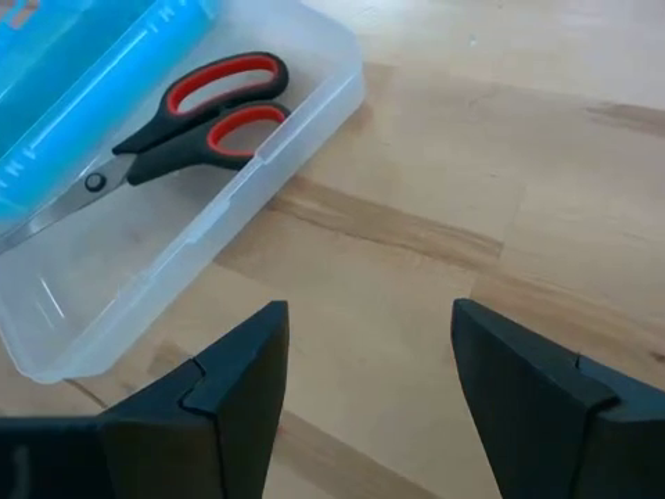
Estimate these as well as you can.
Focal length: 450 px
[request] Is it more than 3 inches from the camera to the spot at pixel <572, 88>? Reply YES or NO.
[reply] YES
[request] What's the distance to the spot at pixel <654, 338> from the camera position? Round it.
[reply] 0.16 metres
